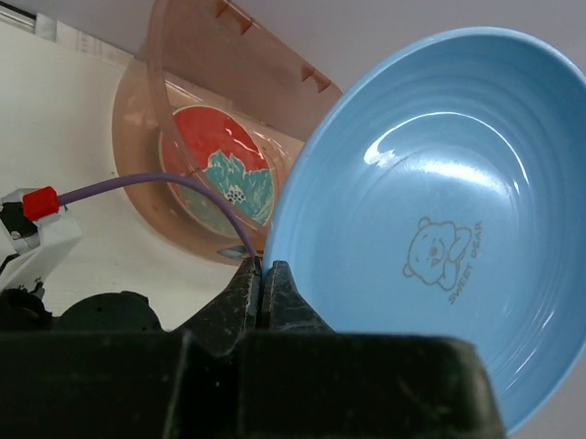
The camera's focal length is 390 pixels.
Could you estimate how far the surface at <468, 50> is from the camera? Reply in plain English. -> Somewhere near 15.7 centimeters.
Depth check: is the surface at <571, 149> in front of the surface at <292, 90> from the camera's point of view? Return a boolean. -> true
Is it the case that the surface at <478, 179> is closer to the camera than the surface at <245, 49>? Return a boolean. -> true
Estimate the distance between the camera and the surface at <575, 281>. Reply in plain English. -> Somewhere near 21.0 centimeters.
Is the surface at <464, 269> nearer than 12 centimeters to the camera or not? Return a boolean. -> false
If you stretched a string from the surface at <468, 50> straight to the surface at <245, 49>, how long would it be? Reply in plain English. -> I get 48.9 centimeters.
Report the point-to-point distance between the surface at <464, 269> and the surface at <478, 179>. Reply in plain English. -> They're about 4.6 centimeters apart.
